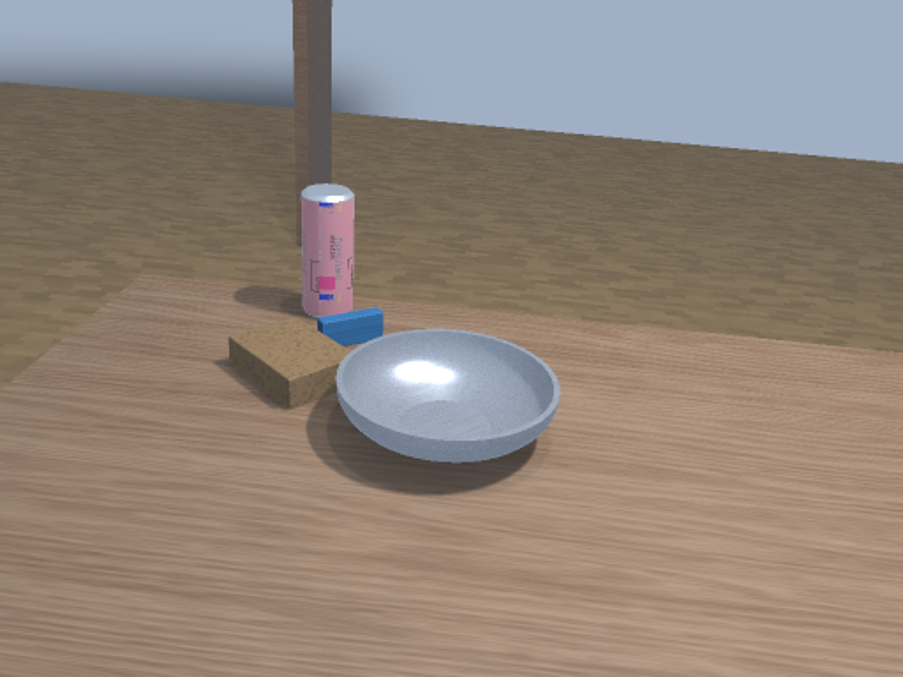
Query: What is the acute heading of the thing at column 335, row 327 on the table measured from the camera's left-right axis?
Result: 31 degrees
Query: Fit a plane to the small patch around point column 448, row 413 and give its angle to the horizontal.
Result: 0 degrees
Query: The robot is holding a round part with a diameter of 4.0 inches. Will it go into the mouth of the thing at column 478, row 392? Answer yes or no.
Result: yes
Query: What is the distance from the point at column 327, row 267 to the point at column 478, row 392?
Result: 8.6 inches
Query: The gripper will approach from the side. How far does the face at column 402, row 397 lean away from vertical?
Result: 68 degrees
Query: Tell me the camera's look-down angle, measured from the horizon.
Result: 26 degrees
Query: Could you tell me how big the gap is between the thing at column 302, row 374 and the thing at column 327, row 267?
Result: 2.2 inches
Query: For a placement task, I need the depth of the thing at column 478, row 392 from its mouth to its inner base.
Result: 1.8 inches
